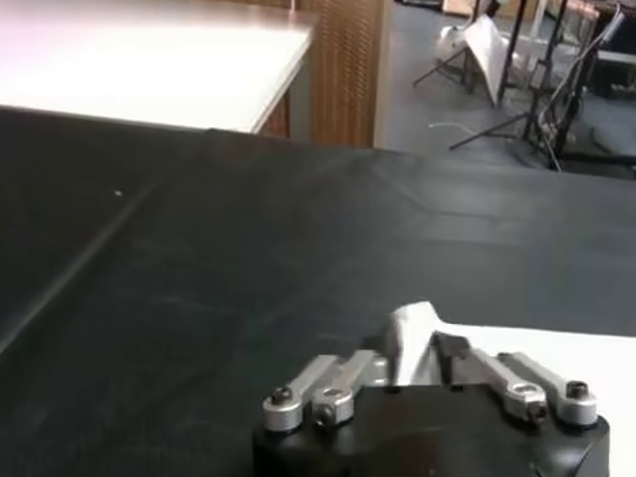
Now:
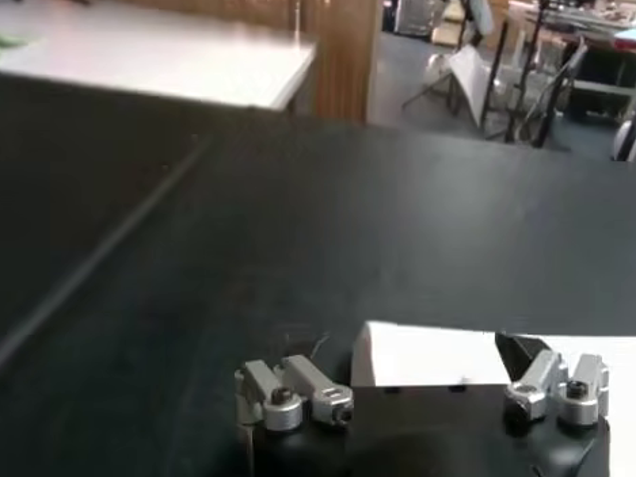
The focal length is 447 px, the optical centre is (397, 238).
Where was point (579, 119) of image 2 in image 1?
[604, 94]
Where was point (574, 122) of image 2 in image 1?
[599, 98]
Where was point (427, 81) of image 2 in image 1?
[440, 56]
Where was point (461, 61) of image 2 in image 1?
[477, 34]
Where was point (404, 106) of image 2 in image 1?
[416, 83]
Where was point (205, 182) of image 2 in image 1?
[110, 294]
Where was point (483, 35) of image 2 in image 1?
[500, 4]
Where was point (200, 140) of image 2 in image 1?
[122, 200]
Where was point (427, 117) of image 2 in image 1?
[440, 94]
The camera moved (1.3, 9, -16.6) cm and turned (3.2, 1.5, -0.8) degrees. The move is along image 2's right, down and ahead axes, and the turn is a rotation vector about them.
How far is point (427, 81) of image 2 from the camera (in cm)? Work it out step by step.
In image 1: (440, 56)
Lens distortion: small
With the camera's turn undone = (440, 56) rotated by (-3.2, -1.5, 0.8) degrees = (430, 85)
Shift in y = 85 - 81 = 4 px, too small to triangulate
Estimated depth ≈ 372.2 cm
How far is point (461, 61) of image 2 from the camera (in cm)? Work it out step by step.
In image 1: (477, 34)
Lens distortion: small
With the camera's turn undone = (477, 34) rotated by (-3.2, -1.5, 0.8) degrees = (466, 65)
Shift in x = 466 - 461 = 5 px, too small to triangulate
Estimated depth ≈ 309.0 cm
